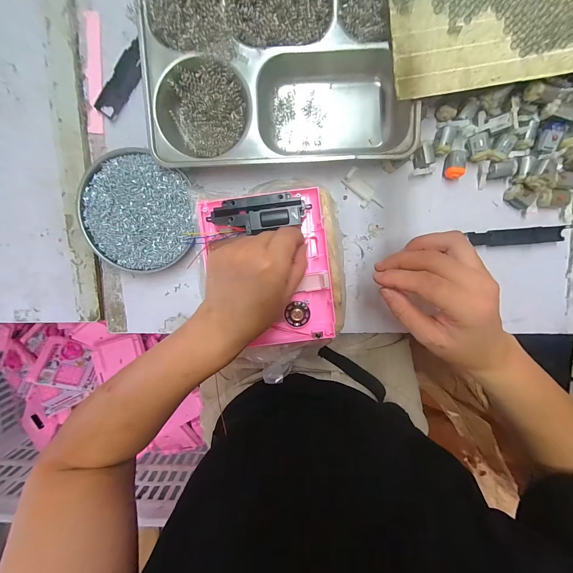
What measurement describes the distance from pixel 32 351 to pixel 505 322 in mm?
1167

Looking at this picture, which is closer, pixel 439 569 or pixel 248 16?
pixel 248 16

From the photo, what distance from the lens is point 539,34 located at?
0.264 m

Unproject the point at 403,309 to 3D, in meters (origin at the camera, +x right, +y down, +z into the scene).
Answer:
(0.103, 0.020, 0.247)

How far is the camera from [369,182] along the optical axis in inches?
12.93

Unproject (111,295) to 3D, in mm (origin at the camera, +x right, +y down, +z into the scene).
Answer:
(-222, 11, 357)

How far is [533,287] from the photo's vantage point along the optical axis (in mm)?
345

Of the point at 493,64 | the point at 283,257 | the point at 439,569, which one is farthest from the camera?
the point at 439,569

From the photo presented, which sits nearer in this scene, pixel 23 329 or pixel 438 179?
pixel 438 179

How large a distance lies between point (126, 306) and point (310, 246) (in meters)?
0.247

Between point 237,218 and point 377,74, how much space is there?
221mm

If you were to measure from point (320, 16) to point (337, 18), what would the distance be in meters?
0.018

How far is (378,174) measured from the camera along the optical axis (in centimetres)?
32.7

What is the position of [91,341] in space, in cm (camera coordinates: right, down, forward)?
(-56.9, 15.9, 82.0)

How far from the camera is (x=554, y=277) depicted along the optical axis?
34.2cm

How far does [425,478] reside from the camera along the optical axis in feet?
1.234

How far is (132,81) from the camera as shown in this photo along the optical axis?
1.056 ft

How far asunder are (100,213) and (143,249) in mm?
61

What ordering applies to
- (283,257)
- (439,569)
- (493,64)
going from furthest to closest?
(439,569) → (493,64) → (283,257)

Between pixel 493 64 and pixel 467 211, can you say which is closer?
pixel 493 64

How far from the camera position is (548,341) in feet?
1.589

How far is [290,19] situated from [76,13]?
0.780ft

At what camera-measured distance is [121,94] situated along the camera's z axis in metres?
0.324
